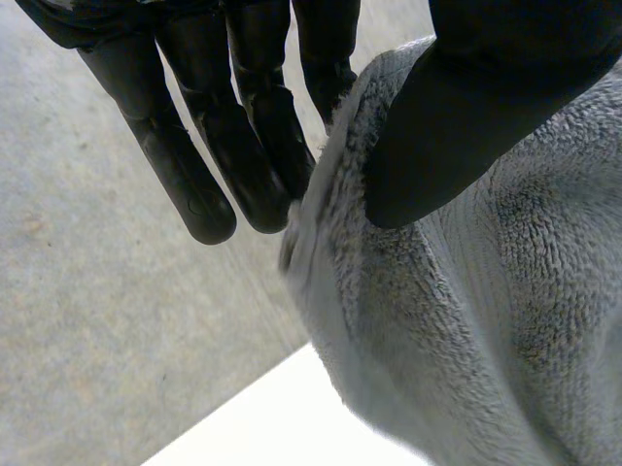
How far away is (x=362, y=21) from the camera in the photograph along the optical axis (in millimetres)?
824

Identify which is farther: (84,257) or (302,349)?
(302,349)

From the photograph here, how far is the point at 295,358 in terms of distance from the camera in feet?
2.307

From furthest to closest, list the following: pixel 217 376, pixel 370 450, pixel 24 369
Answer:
pixel 217 376
pixel 24 369
pixel 370 450

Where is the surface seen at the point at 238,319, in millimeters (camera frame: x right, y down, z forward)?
(-133, 151, 690)

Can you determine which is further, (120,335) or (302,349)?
(302,349)

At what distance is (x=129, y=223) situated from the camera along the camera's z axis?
0.619 m

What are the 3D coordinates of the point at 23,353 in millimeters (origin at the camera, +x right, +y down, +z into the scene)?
(-422, 173, 554)

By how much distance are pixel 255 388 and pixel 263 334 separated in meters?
0.095

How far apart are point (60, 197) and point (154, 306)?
0.220 m

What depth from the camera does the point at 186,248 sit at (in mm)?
655

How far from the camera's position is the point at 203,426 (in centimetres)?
63.0

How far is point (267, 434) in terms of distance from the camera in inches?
20.67

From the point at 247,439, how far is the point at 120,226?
1.251ft

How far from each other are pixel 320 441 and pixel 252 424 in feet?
0.488

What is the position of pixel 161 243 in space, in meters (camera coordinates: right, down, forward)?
(-0.252, 0.012, 0.638)

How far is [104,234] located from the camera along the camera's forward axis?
1.978 ft

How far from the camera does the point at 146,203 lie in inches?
24.79

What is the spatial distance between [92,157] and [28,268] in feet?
0.626

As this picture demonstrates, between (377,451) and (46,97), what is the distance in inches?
26.26

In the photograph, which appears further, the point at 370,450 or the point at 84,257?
the point at 84,257

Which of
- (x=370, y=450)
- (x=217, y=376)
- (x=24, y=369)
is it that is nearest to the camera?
(x=370, y=450)

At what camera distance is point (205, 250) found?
669 millimetres
